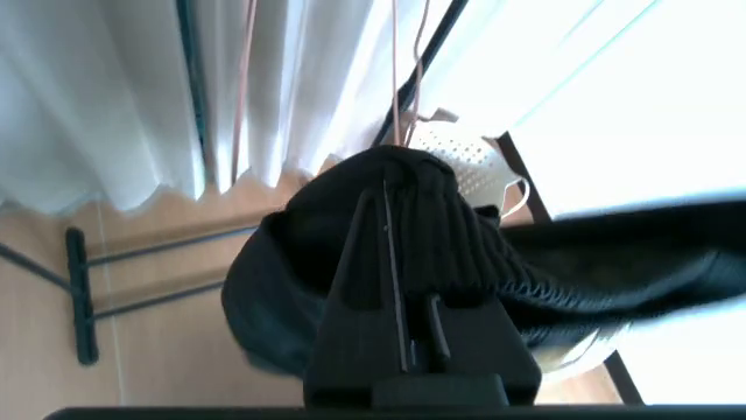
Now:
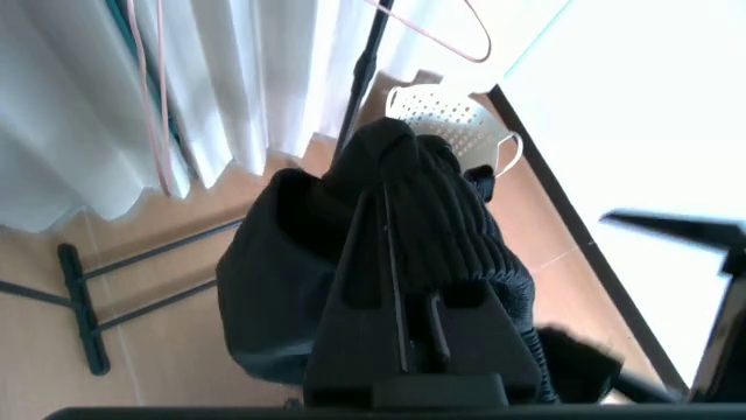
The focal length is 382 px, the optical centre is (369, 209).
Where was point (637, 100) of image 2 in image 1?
[639, 161]
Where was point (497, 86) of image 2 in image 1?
[507, 134]
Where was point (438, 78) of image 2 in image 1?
[455, 118]
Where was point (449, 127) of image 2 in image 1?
[459, 165]
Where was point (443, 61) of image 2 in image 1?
[461, 100]
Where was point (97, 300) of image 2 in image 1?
[96, 288]
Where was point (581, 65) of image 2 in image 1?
[589, 123]
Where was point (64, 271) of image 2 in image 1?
[69, 254]
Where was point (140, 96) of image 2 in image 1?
[183, 95]
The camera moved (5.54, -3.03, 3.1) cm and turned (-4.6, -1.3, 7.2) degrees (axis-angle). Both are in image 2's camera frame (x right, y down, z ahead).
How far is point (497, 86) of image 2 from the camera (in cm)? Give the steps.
In image 1: (507, 134)
Lens distortion: small
Corrected for the turn = (507, 134) rotated by (4.6, 1.3, -7.2) degrees = (507, 83)
Disparity in x = 507 - 497 = 10 px
Pixels from centre = 507 - 369 = 138 px
Depth = (focal length * move right - pixels from centre * move ahead) / disparity = (382 * 5.54 - 138 * 3.1) / 10 = (2116.28 - 427.8) / 10 = 1688.48 / 10 = 168.8 cm
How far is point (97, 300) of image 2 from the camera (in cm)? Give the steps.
In image 1: (96, 288)
Lens distortion: small
Corrected for the turn = (96, 288) rotated by (4.6, 1.3, -7.2) degrees = (123, 287)
Disparity in x = 123 - 97 = 26 px
Pixels from centre = 123 - 369 = -246 px
Depth = (focal length * move right - pixels from centre * move ahead) / disparity = (382 * 5.54 - (-246) * 3.1) / 26 = (2116.28 - (-762.6)) / 26 = 2878.88 / 26 = 110.7 cm
